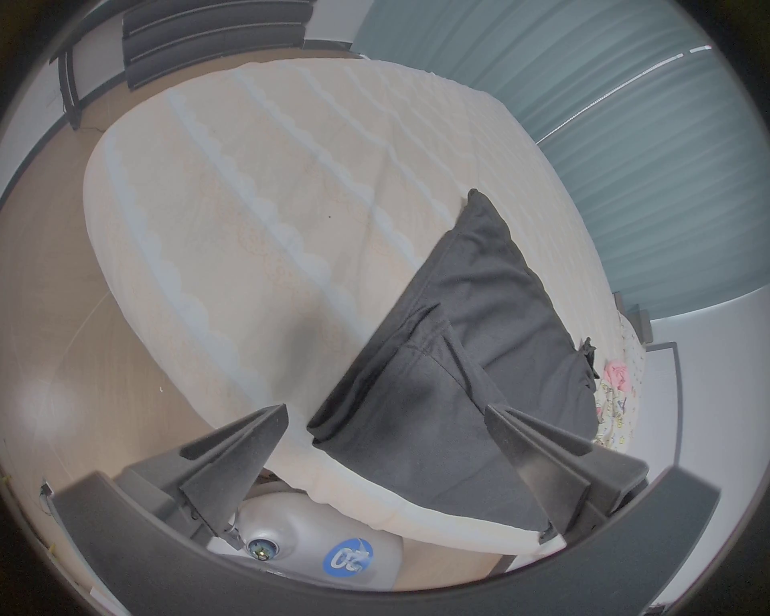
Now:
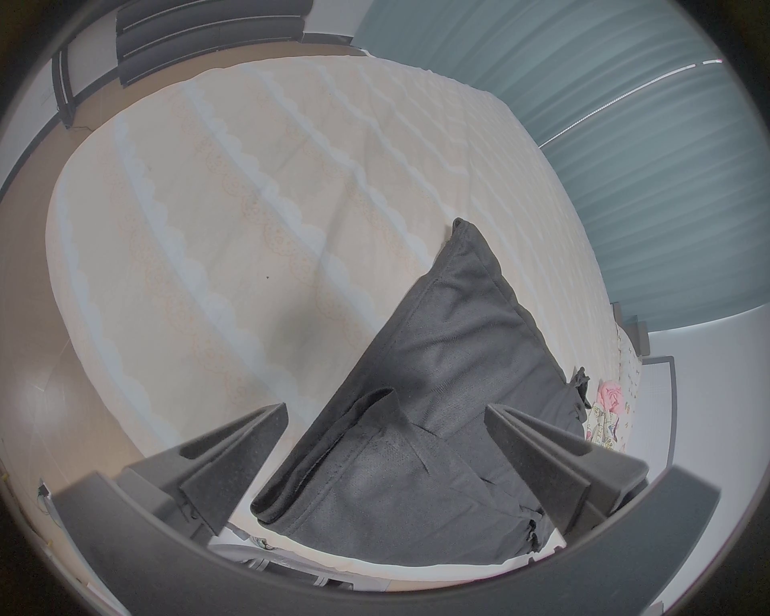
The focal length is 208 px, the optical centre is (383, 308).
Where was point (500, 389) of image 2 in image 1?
[519, 334]
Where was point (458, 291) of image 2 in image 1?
[477, 244]
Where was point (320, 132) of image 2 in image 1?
[356, 119]
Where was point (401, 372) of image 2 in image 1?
[440, 301]
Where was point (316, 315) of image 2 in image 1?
[370, 248]
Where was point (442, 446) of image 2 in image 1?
[478, 376]
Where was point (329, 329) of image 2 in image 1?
[380, 260]
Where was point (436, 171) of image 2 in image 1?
[448, 156]
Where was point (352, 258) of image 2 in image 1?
[393, 210]
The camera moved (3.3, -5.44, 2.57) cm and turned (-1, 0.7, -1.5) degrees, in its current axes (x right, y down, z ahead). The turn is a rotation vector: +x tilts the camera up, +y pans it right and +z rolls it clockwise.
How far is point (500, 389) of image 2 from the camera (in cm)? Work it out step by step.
Same point in image 1: (519, 334)
Lens distortion: too large to triangulate
Estimated depth ≈ 19.6 cm
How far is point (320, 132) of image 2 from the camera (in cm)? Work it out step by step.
Same point in image 1: (356, 119)
Lens distortion: too large to triangulate
Estimated depth ≈ 16.0 cm
